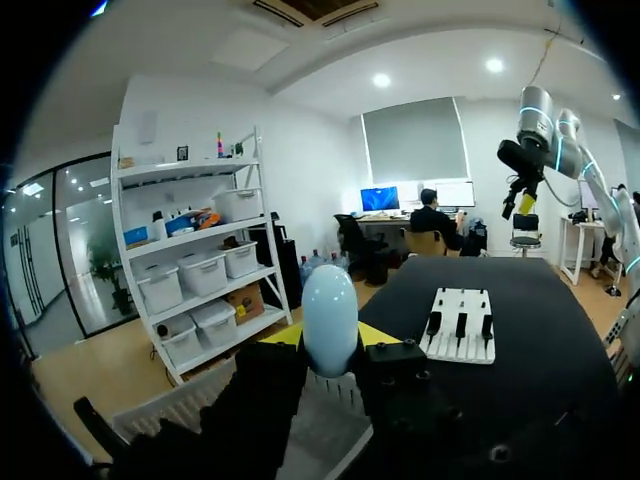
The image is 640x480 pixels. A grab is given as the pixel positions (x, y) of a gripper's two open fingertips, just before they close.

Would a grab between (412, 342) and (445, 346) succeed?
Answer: No

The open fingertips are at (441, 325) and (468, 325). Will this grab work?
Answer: No

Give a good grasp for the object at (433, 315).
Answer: [[423, 329], [444, 331]]

